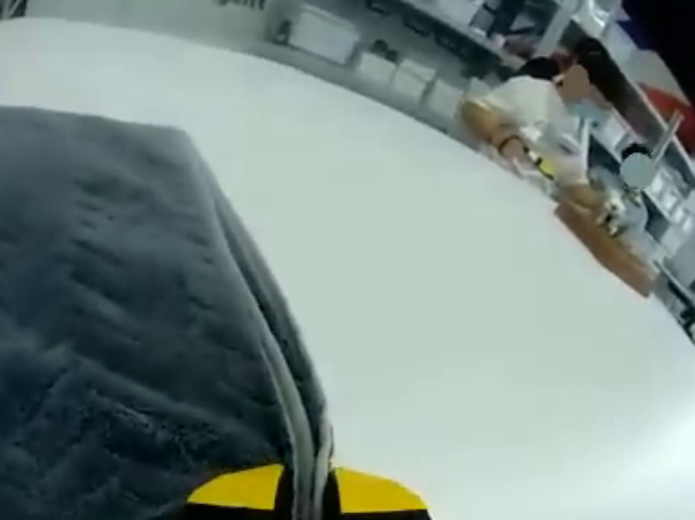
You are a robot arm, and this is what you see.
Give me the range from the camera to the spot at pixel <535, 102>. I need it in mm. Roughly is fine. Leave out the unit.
1191
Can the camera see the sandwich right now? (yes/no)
No
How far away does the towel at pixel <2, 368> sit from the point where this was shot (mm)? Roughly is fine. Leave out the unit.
80
